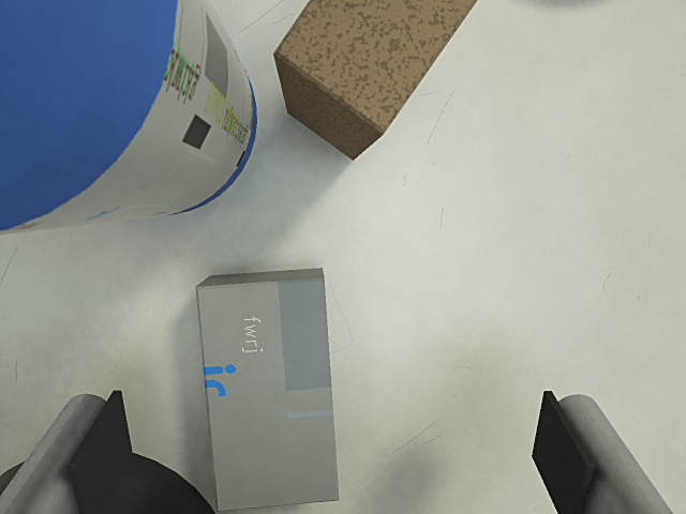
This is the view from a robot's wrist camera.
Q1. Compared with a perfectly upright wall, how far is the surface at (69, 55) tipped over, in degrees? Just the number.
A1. 28

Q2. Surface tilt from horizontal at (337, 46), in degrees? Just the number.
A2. 0

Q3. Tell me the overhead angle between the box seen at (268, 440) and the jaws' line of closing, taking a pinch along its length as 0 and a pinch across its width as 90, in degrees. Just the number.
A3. 86

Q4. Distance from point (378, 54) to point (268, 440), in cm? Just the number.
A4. 12

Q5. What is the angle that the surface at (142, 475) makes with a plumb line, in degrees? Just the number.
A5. 0

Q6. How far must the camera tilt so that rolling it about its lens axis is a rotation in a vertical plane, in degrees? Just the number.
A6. 83

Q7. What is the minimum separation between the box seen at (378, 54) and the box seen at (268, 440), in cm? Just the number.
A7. 4

